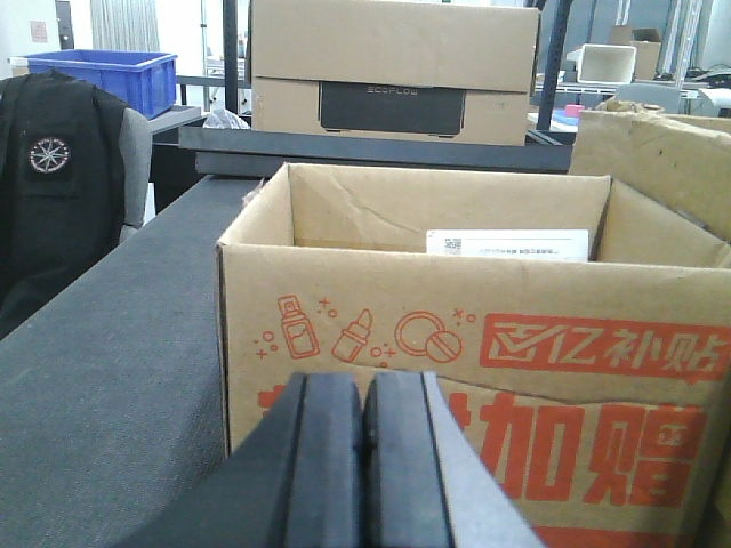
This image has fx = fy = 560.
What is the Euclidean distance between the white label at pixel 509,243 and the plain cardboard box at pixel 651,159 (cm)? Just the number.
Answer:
9.1
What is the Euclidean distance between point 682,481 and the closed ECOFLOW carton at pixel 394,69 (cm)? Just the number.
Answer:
81.7
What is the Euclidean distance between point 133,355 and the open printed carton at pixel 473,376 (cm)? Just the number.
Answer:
31.6
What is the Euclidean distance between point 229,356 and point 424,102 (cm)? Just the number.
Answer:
82.6
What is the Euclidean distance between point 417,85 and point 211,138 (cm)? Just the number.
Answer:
36.0
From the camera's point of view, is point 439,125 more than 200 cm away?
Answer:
nope
